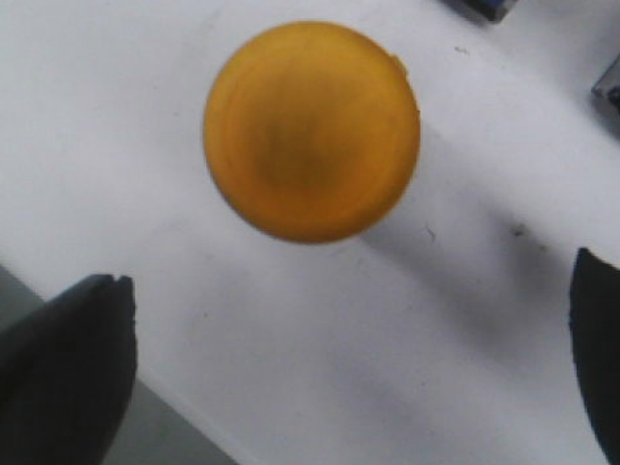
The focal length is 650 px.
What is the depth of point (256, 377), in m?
0.192
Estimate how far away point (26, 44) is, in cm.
19.2
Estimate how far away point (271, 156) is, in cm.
11.2
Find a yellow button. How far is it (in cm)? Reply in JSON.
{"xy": [313, 118], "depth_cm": 11.1}
